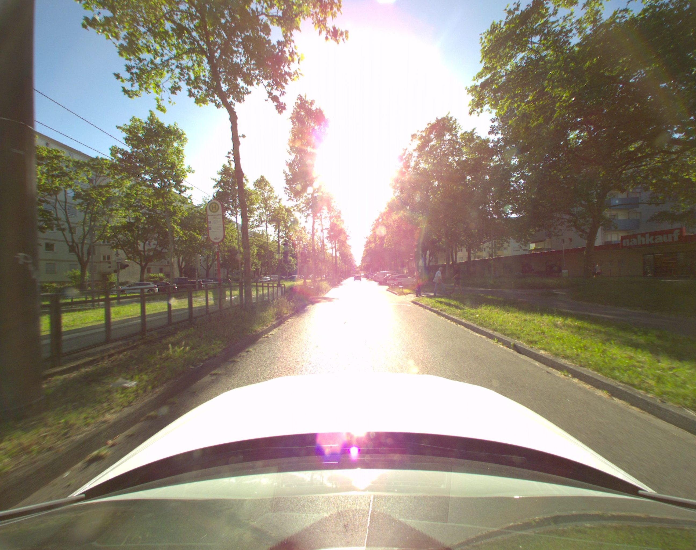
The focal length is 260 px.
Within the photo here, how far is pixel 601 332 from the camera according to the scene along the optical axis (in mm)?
5169

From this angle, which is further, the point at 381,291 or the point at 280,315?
the point at 381,291

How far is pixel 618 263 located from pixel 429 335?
1476 inches

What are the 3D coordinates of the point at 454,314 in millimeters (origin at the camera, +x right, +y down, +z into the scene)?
(3397, 1365, 8731)

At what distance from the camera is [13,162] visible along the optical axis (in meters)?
2.51

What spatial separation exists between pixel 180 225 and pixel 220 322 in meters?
38.8

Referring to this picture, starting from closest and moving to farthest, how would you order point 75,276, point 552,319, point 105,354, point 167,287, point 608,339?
1. point 105,354
2. point 608,339
3. point 167,287
4. point 552,319
5. point 75,276

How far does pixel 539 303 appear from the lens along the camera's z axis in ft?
34.4

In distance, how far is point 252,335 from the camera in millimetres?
6011

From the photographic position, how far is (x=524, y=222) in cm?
2318

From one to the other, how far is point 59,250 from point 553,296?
55.7 metres

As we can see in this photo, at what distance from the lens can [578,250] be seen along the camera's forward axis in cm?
3311

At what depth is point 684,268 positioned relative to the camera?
24.5m

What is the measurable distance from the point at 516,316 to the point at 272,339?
6.63 metres

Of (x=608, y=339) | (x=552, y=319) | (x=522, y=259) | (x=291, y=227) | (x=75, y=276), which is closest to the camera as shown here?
(x=608, y=339)

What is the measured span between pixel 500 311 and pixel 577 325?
239 centimetres

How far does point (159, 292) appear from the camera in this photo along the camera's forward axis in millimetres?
5388

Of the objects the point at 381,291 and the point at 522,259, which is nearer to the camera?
the point at 381,291

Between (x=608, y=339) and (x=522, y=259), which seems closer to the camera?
(x=608, y=339)

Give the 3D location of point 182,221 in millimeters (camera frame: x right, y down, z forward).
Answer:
(-25208, -7522, 38504)

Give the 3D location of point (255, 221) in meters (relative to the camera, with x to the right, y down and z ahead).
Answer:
(-17.52, -9.11, 46.70)

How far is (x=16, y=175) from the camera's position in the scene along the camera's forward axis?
2493 mm

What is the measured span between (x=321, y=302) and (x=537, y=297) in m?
10.4
